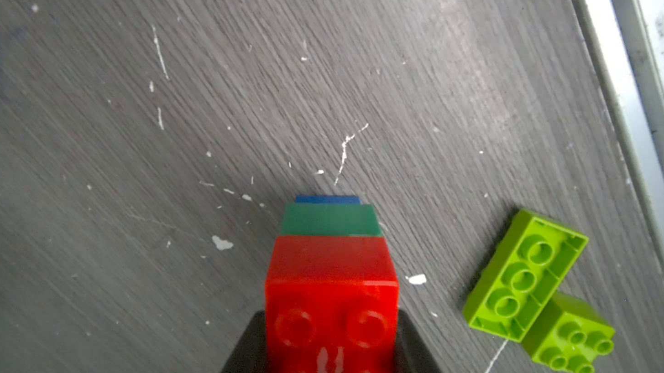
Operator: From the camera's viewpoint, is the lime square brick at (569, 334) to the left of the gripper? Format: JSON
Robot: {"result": false}
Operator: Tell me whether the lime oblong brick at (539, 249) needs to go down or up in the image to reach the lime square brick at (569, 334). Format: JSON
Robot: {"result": "down"}
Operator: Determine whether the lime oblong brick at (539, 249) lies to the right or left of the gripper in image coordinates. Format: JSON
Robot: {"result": "right"}
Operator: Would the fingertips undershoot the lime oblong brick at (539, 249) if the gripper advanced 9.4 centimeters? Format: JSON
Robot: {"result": false}
